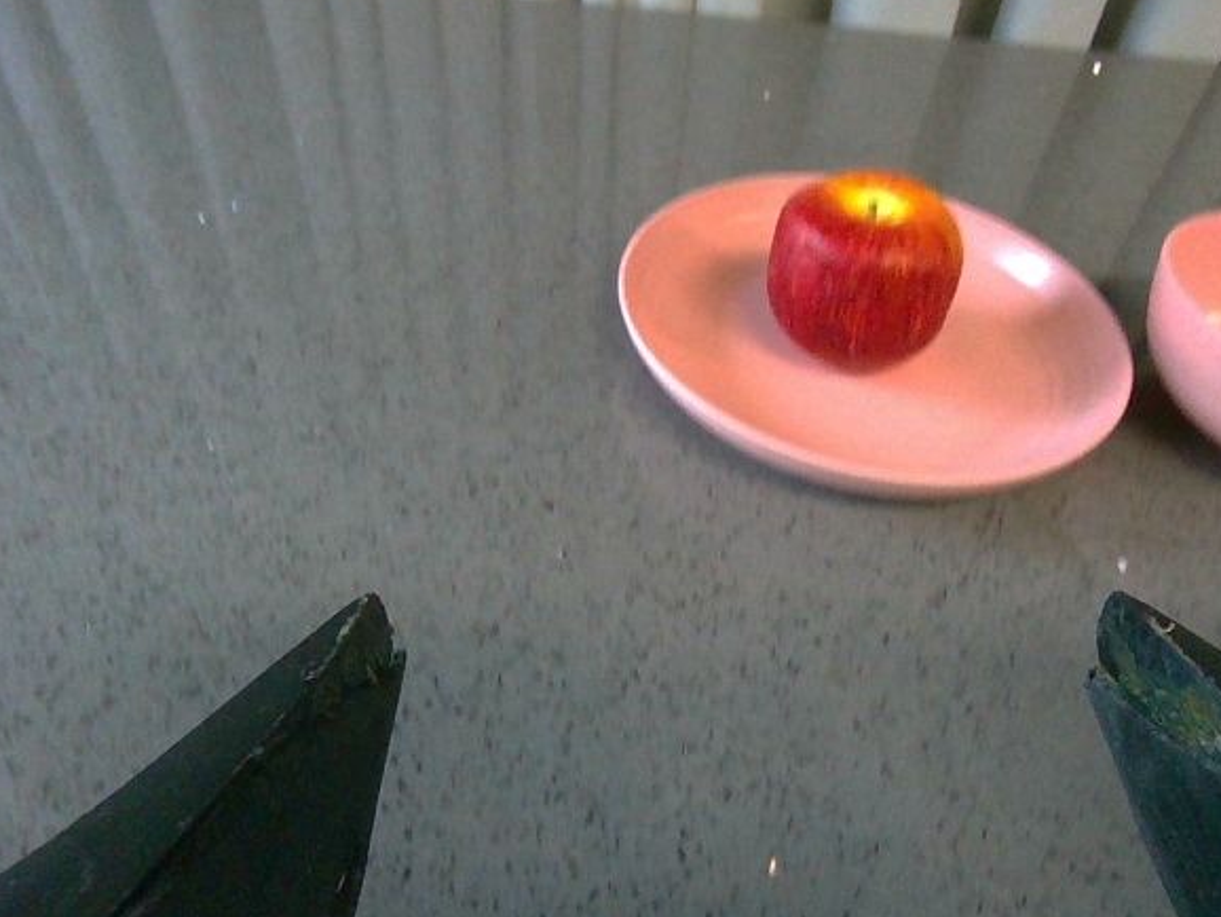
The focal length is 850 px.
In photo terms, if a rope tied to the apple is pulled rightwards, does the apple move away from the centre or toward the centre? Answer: Away from the centre.
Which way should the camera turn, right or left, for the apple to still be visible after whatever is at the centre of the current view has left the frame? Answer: Right.
